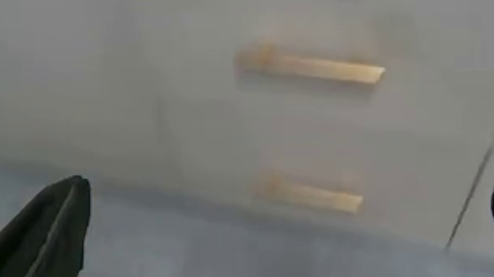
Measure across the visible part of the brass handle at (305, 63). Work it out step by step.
Actual size ≈ 15.7 cm
Opposite edges: (237, 56), (383, 73)
Size in the image = sqrt((383 - 237)^2 + (73 - 56)^2) = 147 px
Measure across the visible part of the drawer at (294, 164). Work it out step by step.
Actual size ≈ 39.2 cm
Opposite edges: (173, 142), (464, 196)
Size in the image = sqrt((464 - 173)^2 + (196 - 142)^2) = 296 px
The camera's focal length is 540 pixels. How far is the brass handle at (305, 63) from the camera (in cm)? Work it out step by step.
Distance from the camera = focal length * actual size / size in the image = 540 * 15.7 / 147 = 57.7 cm
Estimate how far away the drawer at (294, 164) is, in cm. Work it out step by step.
Distance from the camera = focal length * actual size / size in the image = 540 * 39.2 / 296 = 71.5 cm
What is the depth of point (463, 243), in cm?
78.0
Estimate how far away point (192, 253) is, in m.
0.91
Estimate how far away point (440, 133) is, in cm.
60.8
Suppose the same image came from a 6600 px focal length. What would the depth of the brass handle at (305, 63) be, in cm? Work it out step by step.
Distance from the camera = focal length * actual size / size in the image = 6600 * 15.7 / 147 = 704.9 cm
